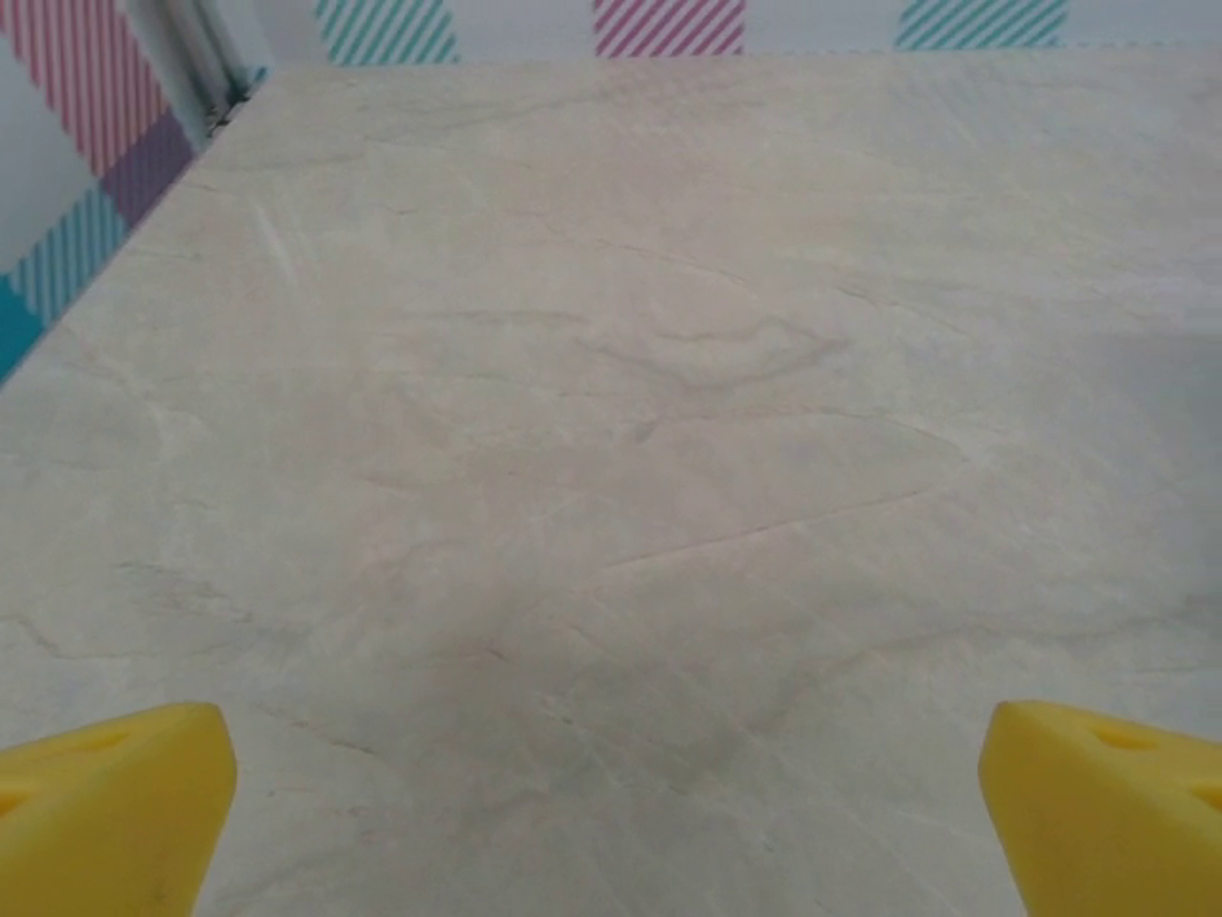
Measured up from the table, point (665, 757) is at zero centimetres.
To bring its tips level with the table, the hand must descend ten centimetres.
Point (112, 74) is two centimetres above the table.
